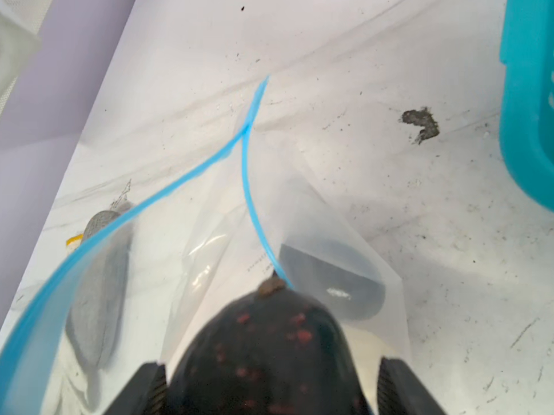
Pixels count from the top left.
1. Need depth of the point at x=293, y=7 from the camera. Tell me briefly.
The point at x=293, y=7 lies at roughly 39.3 cm from the camera.
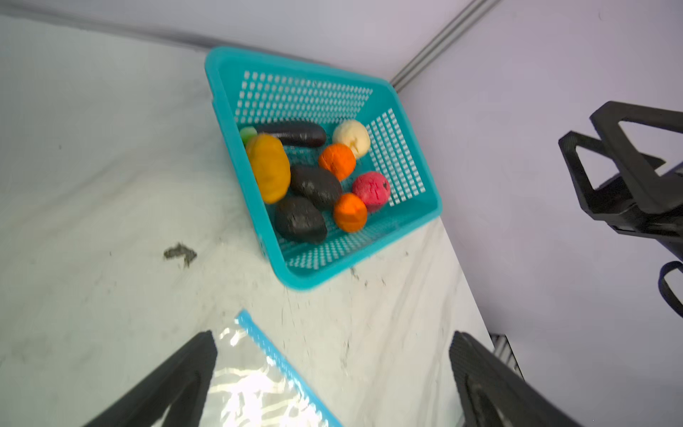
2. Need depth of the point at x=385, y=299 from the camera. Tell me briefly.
The point at x=385, y=299 lies at roughly 43.8 cm from the camera.
